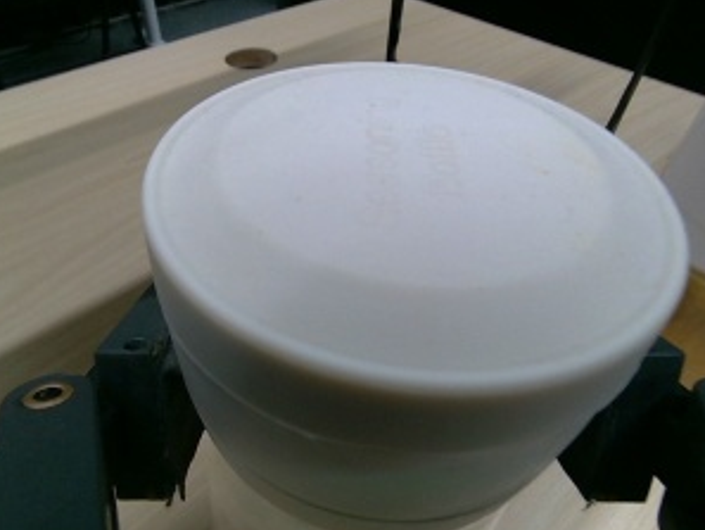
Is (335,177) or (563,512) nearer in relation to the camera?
(335,177)

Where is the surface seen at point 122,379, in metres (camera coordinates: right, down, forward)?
(-0.033, 0.016, 0.070)

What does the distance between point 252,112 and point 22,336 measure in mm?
215

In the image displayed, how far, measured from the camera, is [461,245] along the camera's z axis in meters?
0.058

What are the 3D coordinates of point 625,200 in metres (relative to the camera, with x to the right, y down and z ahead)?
(0.033, -0.008, 0.065)

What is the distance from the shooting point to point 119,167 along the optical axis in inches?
13.07

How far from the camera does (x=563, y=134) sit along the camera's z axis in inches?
2.91

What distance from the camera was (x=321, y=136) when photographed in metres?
0.069

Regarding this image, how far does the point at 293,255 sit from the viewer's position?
0.055m

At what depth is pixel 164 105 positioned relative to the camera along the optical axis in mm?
399

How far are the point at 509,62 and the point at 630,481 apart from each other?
0.504 meters

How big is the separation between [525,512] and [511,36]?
523mm

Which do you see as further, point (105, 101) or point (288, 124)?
point (105, 101)

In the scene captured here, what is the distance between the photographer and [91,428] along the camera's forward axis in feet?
0.196

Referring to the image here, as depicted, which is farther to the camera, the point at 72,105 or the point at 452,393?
the point at 72,105

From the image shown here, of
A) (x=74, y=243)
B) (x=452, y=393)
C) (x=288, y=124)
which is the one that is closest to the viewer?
(x=452, y=393)

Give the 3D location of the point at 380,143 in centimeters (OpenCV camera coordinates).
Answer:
(0.4, -1.6, 6.9)

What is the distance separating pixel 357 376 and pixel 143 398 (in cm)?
4.0

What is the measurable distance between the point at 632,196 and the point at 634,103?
47.0cm

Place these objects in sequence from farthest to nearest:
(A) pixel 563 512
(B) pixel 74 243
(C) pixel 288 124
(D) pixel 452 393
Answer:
(B) pixel 74 243 > (A) pixel 563 512 > (C) pixel 288 124 > (D) pixel 452 393

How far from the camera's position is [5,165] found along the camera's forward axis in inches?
12.76

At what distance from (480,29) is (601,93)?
0.175 meters

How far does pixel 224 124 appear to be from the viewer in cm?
7.0
